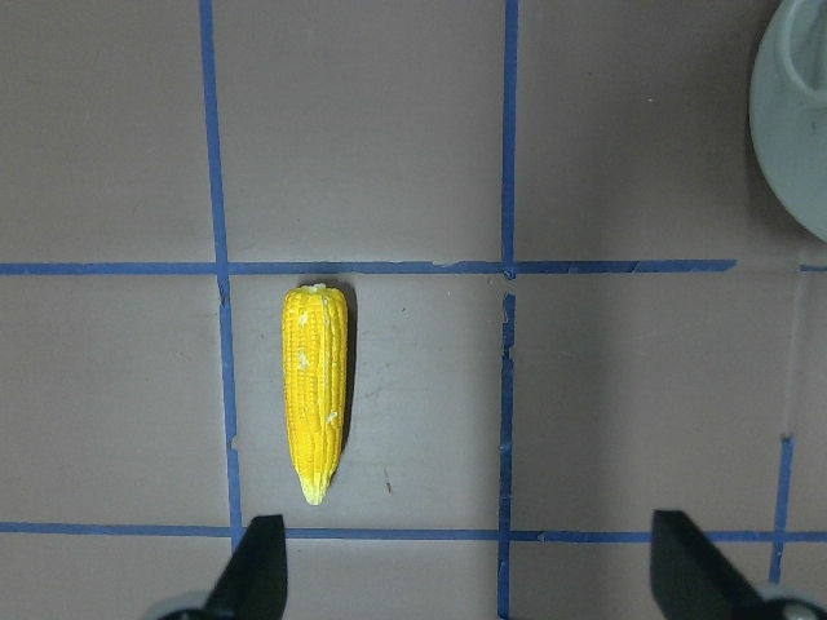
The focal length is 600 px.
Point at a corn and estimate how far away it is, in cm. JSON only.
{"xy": [314, 319], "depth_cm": 46.7}
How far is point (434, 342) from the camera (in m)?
0.514
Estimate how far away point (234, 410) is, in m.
0.530
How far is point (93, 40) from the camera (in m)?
0.481
